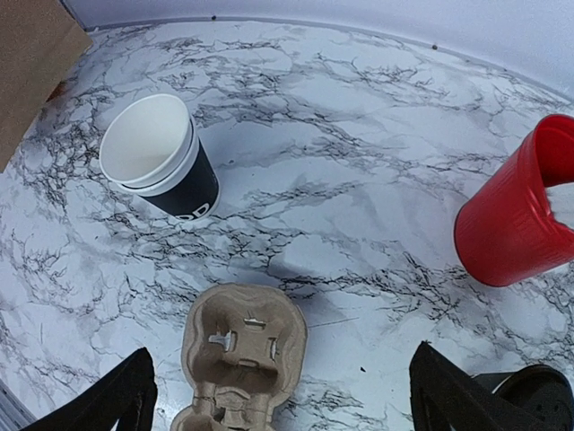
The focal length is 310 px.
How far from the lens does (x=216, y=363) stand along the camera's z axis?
26.7 cm

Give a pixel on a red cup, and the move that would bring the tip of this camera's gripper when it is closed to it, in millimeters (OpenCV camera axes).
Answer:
[511, 211], offset (170, -53, 91)

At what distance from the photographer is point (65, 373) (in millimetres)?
284

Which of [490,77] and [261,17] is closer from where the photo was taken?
[490,77]

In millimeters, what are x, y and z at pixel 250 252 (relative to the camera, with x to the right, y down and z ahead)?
(-30, 41, 315)

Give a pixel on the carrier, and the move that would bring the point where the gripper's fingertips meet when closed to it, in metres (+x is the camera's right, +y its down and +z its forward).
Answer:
(241, 359), offset (-0.037, 0.088, 0.179)

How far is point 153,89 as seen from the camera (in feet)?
1.432

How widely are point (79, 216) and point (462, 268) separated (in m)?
0.475

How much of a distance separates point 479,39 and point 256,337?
0.529 meters

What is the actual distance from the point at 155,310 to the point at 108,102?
0.357 meters

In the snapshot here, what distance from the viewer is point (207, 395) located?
23.3cm

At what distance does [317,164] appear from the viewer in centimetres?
34.4

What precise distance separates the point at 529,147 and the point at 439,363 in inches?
6.99

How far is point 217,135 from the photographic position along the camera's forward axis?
1.243ft

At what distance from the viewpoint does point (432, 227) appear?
299mm

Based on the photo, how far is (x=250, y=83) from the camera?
0.408 meters

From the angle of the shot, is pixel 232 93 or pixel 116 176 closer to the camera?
pixel 116 176

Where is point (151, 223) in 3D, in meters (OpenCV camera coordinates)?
(-0.152, 0.012, 0.344)

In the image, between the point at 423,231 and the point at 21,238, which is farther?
the point at 21,238
